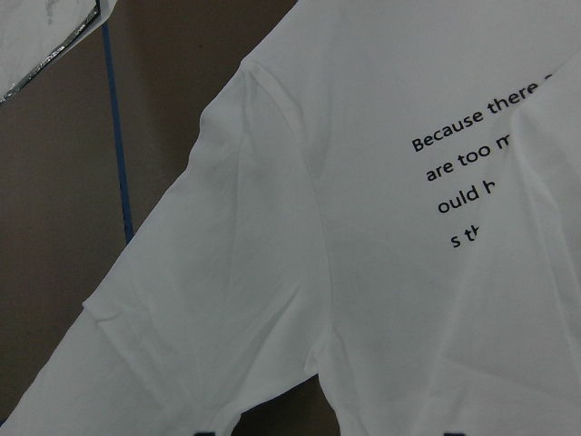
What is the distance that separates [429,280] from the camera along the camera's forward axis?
262 millimetres

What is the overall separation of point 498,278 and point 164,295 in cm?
26.0

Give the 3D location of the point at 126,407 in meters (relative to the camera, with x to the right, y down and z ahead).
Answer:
(-0.142, 0.164, 0.360)

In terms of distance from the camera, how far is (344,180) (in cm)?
30.3

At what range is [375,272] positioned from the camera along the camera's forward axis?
27.9 centimetres

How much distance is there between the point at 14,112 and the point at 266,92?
39.7 cm

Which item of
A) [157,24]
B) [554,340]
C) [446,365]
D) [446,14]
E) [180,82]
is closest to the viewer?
[554,340]

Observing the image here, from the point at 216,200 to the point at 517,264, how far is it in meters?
0.229

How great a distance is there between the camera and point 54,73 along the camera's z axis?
0.517 m

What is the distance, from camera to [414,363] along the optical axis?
0.843ft

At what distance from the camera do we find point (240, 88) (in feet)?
1.201

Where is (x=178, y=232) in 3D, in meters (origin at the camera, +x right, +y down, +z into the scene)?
(-0.099, 0.014, 0.368)

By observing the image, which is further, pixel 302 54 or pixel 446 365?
pixel 302 54

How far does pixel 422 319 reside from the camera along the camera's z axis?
260 millimetres

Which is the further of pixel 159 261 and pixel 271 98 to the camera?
pixel 159 261

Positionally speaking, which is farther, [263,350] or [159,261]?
[159,261]

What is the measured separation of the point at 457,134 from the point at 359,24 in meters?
0.121

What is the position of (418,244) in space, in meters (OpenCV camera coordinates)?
(0.081, 0.018, 0.269)

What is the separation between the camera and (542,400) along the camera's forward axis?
0.223m

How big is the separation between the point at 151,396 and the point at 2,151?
1.314ft

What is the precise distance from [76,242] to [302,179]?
0.868 ft

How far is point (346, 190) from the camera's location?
301 mm

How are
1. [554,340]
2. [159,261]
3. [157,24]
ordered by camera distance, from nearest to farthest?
[554,340], [159,261], [157,24]
